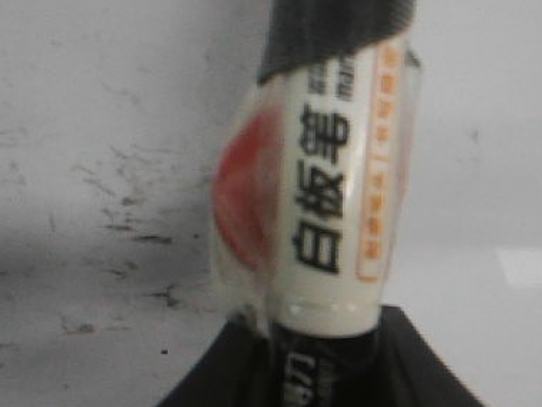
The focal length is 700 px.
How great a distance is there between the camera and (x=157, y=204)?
0.518ft

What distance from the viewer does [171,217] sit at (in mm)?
159

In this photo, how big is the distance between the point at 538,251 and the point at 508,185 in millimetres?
20

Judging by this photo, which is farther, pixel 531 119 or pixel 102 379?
pixel 102 379

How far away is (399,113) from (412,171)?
0.185ft

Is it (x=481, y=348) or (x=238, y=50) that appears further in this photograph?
(x=481, y=348)

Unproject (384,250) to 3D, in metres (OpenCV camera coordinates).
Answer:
(0.016, 0.007, 0.099)

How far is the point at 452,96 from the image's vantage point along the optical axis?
0.142 m

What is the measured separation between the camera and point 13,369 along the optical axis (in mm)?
185

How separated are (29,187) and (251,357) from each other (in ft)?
0.252

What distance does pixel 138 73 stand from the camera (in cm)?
14.2

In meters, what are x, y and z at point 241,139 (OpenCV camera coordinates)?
(-0.004, -0.010, 0.108)

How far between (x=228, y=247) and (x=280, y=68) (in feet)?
0.104

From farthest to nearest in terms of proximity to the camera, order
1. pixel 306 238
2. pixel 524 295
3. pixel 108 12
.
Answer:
pixel 524 295, pixel 108 12, pixel 306 238

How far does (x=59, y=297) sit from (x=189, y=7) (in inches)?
3.10

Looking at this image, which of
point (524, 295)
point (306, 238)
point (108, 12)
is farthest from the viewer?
point (524, 295)

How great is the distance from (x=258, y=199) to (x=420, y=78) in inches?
2.08

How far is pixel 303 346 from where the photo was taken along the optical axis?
0.100m

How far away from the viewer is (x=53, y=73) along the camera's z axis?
142 millimetres

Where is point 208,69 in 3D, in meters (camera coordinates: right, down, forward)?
(-0.012, -0.027, 0.141)

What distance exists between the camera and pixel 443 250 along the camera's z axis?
6.36 inches

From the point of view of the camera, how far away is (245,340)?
4.30 inches
